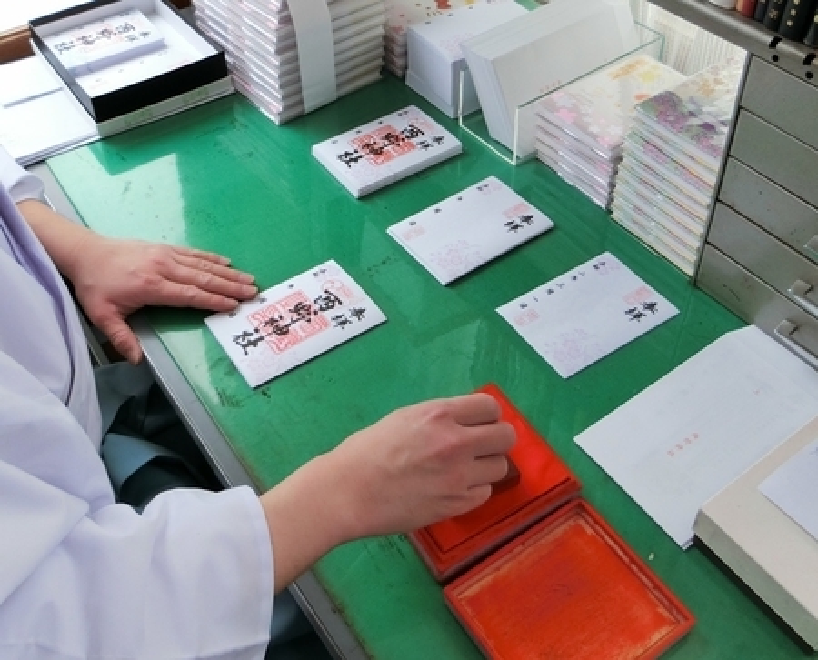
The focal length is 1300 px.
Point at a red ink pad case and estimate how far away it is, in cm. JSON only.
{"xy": [502, 502], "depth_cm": 106.5}
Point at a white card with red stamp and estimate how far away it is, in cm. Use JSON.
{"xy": [295, 322], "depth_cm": 124.5}
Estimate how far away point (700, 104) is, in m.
1.229
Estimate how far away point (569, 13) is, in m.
1.425
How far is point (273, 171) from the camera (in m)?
1.429
